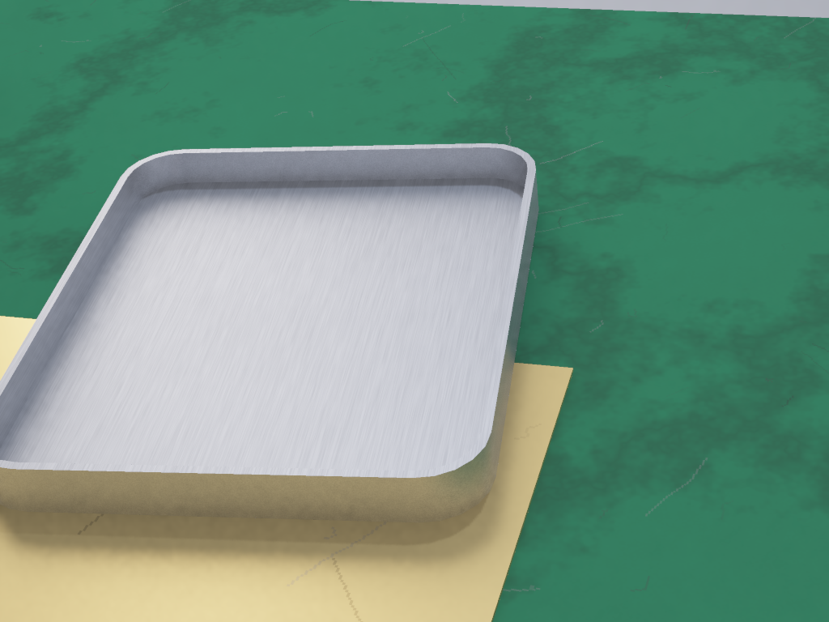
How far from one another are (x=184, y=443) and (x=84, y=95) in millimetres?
214

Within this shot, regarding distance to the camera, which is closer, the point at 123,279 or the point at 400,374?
the point at 400,374

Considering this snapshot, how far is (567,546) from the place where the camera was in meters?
0.333

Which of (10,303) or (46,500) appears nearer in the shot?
(46,500)

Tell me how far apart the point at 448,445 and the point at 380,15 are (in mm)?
257

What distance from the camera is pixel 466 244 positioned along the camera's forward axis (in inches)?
16.86

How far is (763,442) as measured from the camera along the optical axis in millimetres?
354

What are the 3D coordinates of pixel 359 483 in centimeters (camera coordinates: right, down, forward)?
(-1.2, 3.9, 33.8)

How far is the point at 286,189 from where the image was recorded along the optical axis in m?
0.464

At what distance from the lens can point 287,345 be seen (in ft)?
1.308

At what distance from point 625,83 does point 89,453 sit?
231 mm

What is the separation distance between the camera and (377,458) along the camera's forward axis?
358 millimetres

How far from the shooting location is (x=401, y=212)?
44.6cm

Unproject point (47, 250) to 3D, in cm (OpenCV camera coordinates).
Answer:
(-11.2, -1.8, 45.9)

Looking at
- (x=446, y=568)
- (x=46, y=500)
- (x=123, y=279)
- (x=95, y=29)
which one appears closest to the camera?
(x=446, y=568)

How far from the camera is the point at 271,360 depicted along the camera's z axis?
0.394 meters

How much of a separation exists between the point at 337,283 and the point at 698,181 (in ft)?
0.376
